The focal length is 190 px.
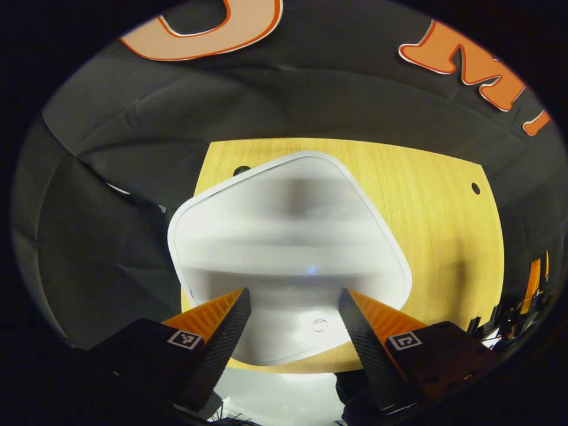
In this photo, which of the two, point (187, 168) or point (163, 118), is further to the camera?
point (187, 168)

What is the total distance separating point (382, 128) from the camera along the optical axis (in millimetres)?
406

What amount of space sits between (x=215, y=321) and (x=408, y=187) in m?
0.637

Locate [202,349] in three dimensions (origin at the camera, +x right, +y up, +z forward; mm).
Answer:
(-40, -73, 61)

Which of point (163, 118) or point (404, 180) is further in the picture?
point (404, 180)

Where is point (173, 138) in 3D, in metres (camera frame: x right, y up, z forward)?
(-0.326, 0.250, 0.449)

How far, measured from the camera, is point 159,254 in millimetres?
649

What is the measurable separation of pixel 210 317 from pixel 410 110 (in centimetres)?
52.3

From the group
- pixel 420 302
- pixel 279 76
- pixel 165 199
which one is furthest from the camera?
pixel 165 199

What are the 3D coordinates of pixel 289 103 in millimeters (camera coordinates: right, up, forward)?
(9, 273, 351)

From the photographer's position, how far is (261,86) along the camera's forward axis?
0.980 ft

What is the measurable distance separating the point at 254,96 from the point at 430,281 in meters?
0.722

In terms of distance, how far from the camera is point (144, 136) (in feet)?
1.257

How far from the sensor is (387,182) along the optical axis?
52.6cm

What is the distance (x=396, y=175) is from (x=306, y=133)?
1.076 ft

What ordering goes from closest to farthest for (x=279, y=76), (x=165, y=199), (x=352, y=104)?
(x=279, y=76) < (x=352, y=104) < (x=165, y=199)

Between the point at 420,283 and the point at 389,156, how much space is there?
1.561 ft

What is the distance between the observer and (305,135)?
0.510 metres

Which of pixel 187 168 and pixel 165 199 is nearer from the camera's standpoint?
pixel 187 168

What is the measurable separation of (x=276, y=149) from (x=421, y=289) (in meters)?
0.659

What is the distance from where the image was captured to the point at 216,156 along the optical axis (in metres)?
0.574

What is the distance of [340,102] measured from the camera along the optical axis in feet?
1.084

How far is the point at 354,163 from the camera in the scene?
1.805 ft
